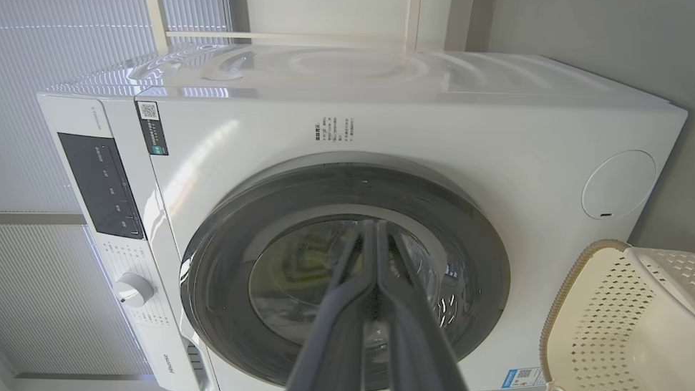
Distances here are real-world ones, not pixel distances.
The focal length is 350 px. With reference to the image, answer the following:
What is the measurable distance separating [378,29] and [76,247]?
148.2 centimetres

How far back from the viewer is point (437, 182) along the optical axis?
1.301 feet

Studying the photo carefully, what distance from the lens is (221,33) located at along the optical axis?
1048mm

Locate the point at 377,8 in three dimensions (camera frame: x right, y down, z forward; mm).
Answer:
(91, -562, 1022)

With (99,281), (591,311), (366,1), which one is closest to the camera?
(591,311)

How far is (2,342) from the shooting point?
5.943 ft

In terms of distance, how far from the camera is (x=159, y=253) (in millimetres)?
508

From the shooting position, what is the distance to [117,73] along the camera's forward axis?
48.6 cm

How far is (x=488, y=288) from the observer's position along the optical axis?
49.0 centimetres

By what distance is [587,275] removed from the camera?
1.568 feet

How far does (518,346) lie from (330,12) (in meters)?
0.977

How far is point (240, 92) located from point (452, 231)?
11.87 inches

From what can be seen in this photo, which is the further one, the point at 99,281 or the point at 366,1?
the point at 99,281

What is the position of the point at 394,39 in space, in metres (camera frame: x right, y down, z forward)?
(0.146, -0.485, 1.065)

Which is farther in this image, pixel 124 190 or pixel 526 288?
pixel 526 288

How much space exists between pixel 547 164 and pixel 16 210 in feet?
6.103

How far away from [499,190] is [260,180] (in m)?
0.301

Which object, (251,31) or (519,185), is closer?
(519,185)

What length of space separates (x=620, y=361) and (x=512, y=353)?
17.0cm

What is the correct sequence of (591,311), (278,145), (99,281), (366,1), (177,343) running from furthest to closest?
(99,281) → (366,1) → (177,343) → (591,311) → (278,145)

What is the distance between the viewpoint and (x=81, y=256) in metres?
1.532

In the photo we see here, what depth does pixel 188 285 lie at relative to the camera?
482 mm

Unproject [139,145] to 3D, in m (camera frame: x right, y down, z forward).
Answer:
(-0.244, -0.060, 0.422)
